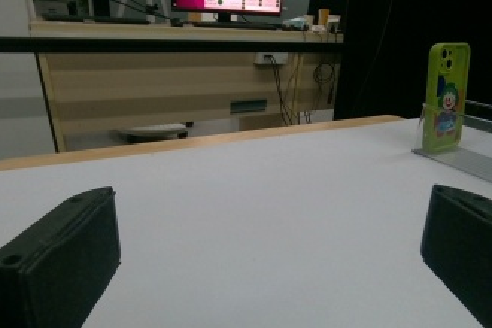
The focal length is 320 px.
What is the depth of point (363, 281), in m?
0.234
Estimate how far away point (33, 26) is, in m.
1.123
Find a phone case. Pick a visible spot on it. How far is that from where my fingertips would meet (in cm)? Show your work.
Where the fingertips would meet: at (266, 197), depth ≈ 11.2 cm
Phone case: at (449, 54), depth ≈ 44.1 cm
Forward = object depth − fingertip depth = 44.1 − 11.2 = 32.9 cm
Right of the fingertips ≈ 28.5 cm
Down from the fingertips ≈ -17.7 cm
Total distance = √(forward² + right² + down²) = √(32.9² + 28.5² + (-17.7)²) = 47.0 cm
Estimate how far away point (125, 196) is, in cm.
32.7
